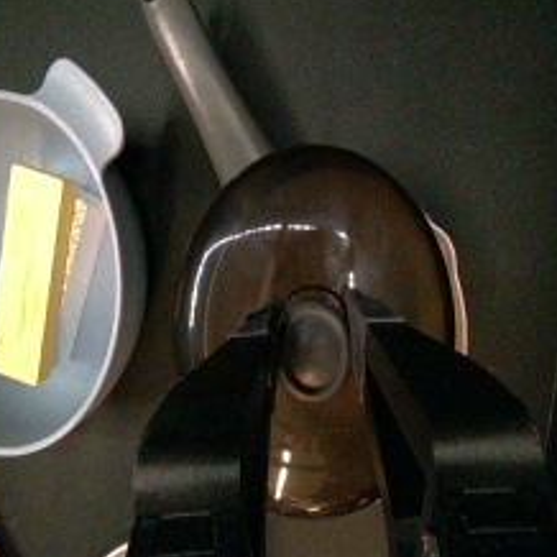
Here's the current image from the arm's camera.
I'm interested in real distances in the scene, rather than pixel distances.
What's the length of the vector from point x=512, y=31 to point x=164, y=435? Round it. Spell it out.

Twenty centimetres.

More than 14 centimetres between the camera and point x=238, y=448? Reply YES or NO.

NO.

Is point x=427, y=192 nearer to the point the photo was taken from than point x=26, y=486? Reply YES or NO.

YES.

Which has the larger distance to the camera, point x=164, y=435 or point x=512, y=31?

Point x=512, y=31.

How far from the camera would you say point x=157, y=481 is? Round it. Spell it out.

Seven centimetres.

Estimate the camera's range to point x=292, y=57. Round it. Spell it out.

Twenty centimetres.

